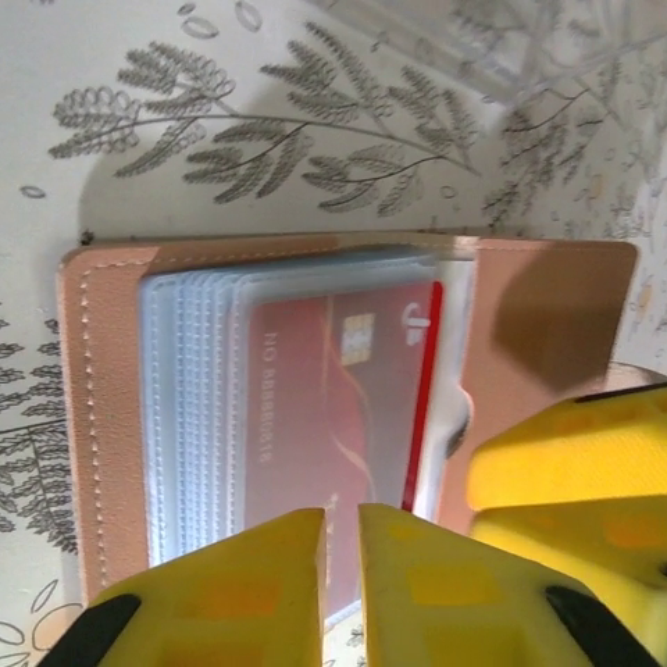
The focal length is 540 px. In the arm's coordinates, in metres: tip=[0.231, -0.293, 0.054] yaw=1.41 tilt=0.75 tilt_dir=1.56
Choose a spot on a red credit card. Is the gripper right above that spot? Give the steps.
Red credit card: pixel (338, 364)
Spot straight below the gripper: (265, 476)
Gap right in the picture ~ 0.020 m
Gap up in the picture ~ 0.018 m
Picture right, in the arm's axes = (cos(yaw), sin(yaw)) = (cos(1.41), sin(1.41)) = (0.160, 0.987)
Picture up, in the arm's axes = (-sin(yaw), cos(yaw)) = (-0.987, 0.160)
Move = gap right * picture right + gap up * picture up = 0.020 * (0.160, 0.987) + 0.018 * (-0.987, 0.160) = (-0.015, 0.023) m
New position = tip + move = (0.231, -0.293) + (-0.015, 0.023) = (0.216, -0.270) m
Distance to move = sqrt((-0.015)**2 + 0.023**2) = 0.027 m
Lined up (within 0.02 m)? 0.027 >= 0.02, so no
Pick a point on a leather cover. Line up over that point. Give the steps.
Leather cover: pixel (548, 298)
Spot straight below the gripper: (265, 476)
Gap right in the picture ~ 0.104 m
Gap up in the picture ~ 0.017 m
Picture right, in the arm's axes = (cos(yaw), sin(yaw)) = (cos(1.41), sin(1.41)) = (0.160, 0.987)
Picture up, in the arm's axes = (-sin(yaw), cos(yaw)) = (-0.987, 0.160)
Move = gap right * picture right + gap up * picture up = 0.104 * (0.160, 0.987) + 0.017 * (-0.987, 0.160) = (0.000, 0.105) m
New position = tip + move = (0.231, -0.293) + (0.000, 0.105) = (0.231, -0.188) m
Distance to move = sqrt(0.000**2 + 0.105**2) = 0.105 m
Lined up before moving (within 0.02 m)? 0.105 >= 0.02, so no
